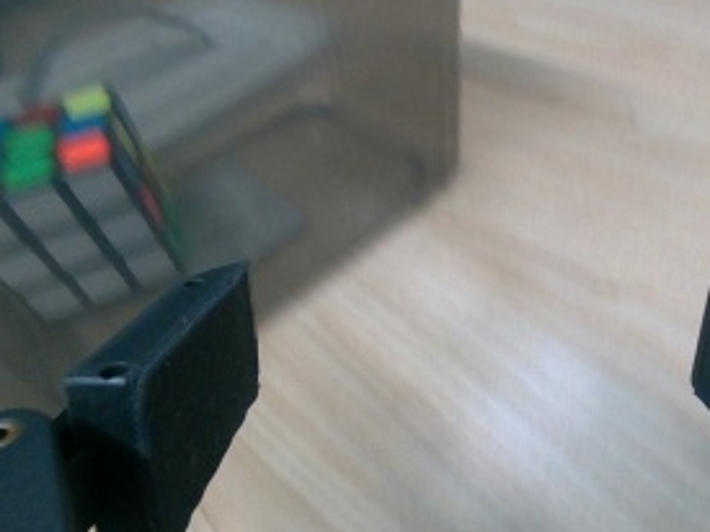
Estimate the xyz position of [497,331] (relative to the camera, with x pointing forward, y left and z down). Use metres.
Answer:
(0.184, -0.048, 0.022)

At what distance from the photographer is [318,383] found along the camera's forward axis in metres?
0.19

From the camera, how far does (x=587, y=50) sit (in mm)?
297

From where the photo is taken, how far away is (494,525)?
143 millimetres

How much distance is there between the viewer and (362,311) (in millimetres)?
204

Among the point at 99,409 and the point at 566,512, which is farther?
the point at 566,512

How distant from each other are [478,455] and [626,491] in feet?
0.13

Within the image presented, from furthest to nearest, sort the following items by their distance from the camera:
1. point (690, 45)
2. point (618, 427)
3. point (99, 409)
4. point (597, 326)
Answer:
point (690, 45) > point (597, 326) > point (618, 427) > point (99, 409)

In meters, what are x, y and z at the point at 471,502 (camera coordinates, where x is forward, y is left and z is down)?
(0.148, -0.031, 0.064)

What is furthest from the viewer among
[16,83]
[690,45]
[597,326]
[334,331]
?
[690,45]

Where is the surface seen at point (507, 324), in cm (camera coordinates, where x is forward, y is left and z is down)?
(18.5, -5.2, 2.0)

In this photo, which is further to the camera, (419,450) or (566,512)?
(419,450)

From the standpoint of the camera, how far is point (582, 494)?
0.14 metres

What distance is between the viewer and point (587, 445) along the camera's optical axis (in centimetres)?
15.1

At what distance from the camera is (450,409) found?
169 mm

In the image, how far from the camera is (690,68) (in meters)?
0.27

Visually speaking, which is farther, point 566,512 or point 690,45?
point 690,45

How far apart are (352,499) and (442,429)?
32 millimetres

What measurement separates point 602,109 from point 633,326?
0.13 m

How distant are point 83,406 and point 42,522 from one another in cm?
1.5

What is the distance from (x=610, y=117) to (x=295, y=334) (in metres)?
0.18

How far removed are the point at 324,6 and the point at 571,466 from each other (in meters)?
0.15

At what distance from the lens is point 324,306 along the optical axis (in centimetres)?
21.0
